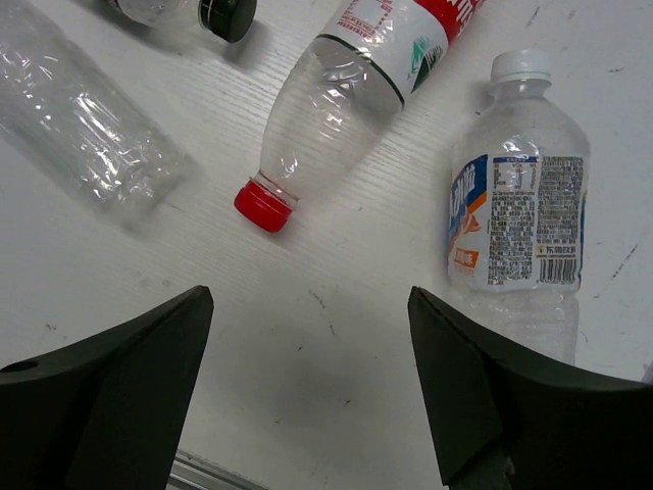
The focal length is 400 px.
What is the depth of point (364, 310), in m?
0.272
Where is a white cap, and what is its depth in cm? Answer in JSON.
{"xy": [522, 63], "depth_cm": 21.4}
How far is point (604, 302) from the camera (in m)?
0.272
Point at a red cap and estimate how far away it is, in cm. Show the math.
Position in the image: (255, 201)
Endpoints: (240, 192), (285, 223)
Apparent size = √((285 − 240)² + (223 − 192)²) = 55 px
Actual size ≈ 3.1 cm
Distance from the camera = focal length × actual size ÷ apparent size = 400 × 3.1 ÷ 55 = 22.5 cm
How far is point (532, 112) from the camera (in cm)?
21.0
